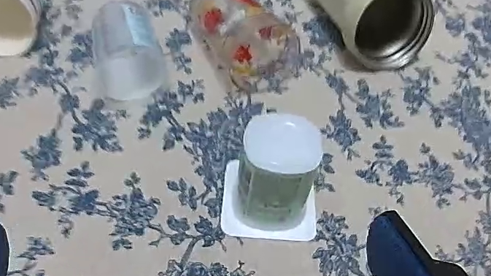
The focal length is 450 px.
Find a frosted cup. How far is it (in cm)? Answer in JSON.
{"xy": [126, 52], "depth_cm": 33.4}
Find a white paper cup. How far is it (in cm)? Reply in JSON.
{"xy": [1, 16], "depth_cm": 39.2}
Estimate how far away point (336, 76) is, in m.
0.391
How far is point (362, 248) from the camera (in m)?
0.264
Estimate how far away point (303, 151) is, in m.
0.249
